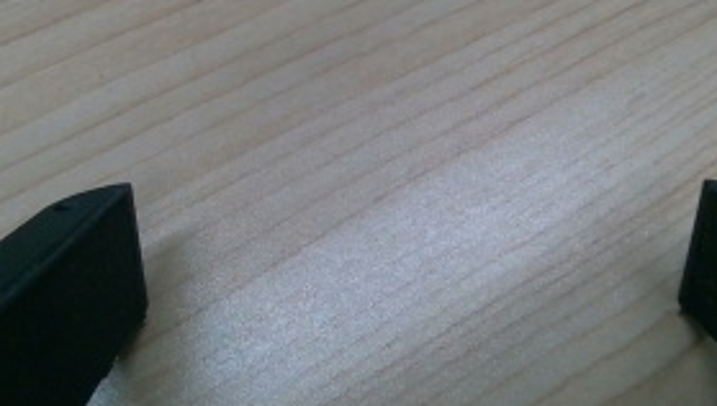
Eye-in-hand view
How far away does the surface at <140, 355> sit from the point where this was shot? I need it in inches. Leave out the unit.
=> 4.6
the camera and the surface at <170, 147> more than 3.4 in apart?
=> Yes
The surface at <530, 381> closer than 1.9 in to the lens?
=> No
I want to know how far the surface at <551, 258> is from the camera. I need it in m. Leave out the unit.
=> 0.123
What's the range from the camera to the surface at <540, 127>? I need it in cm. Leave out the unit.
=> 13.7
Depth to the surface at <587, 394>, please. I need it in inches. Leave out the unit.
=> 4.4
